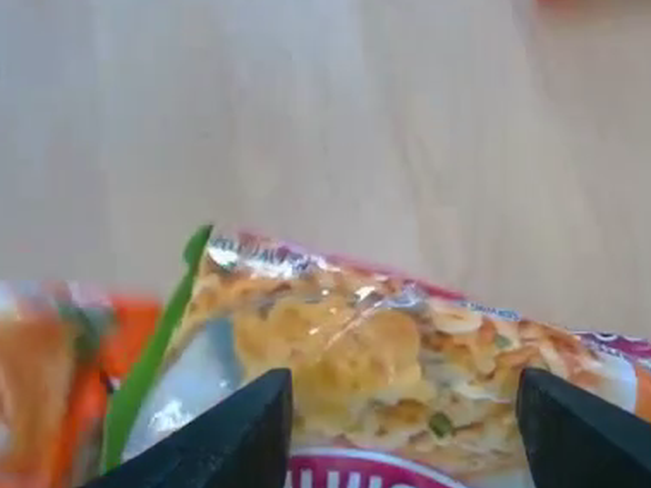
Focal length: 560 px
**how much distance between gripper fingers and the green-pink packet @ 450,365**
About 12 mm from the green-pink packet @ 450,365.

